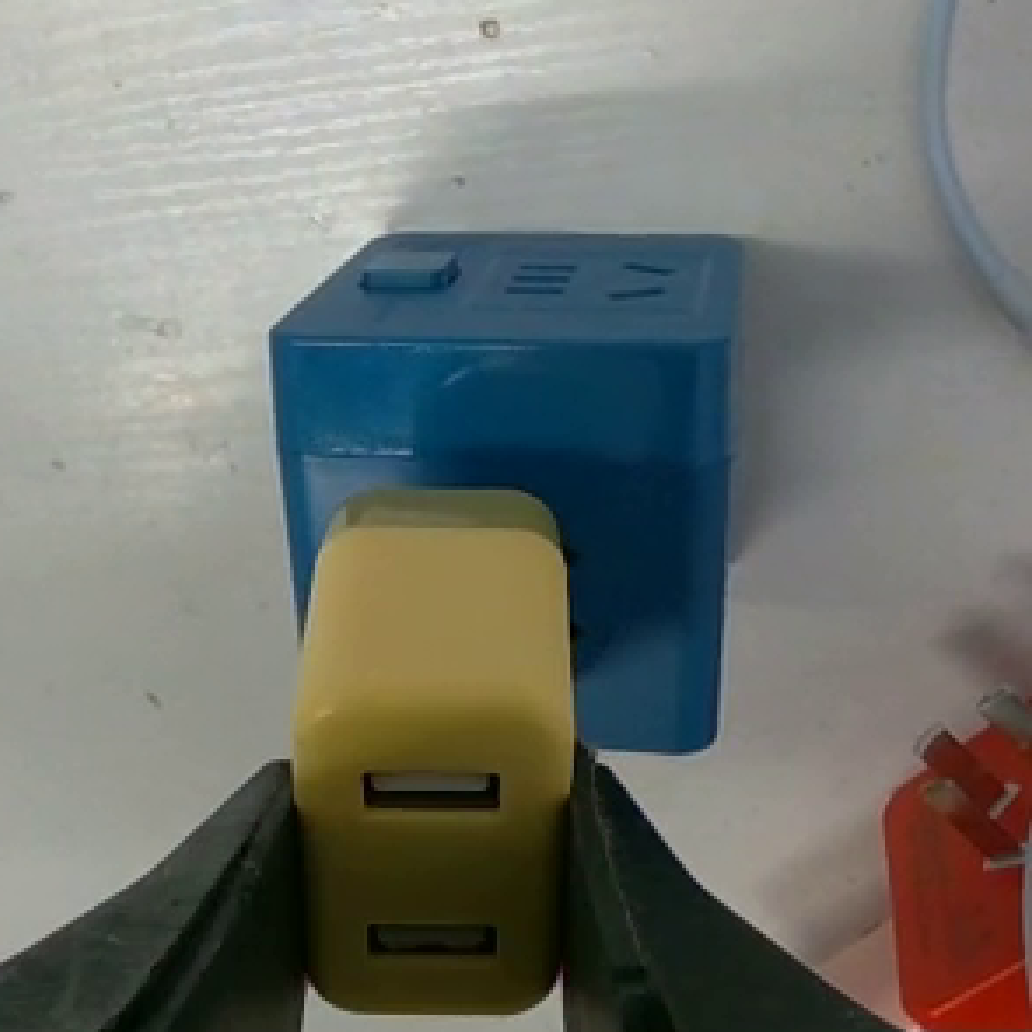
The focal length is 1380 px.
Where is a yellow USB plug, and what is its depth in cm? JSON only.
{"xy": [439, 680], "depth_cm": 12.6}
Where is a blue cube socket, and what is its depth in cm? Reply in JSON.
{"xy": [547, 365], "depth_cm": 16.4}
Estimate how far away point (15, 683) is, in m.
0.281
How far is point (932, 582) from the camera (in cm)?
23.3
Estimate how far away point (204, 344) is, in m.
0.238
